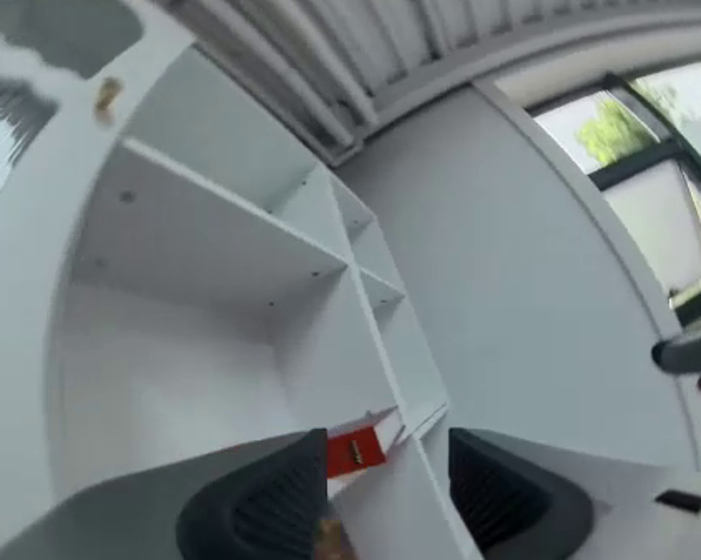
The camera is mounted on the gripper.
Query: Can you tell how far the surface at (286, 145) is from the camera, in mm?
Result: 562 mm
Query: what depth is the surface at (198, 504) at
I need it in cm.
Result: 3.9 cm
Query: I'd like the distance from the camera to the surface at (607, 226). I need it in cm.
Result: 66.8 cm
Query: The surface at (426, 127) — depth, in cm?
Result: 129.2 cm
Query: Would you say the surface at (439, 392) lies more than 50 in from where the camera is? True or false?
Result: False
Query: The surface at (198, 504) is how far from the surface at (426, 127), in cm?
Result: 162.4 cm
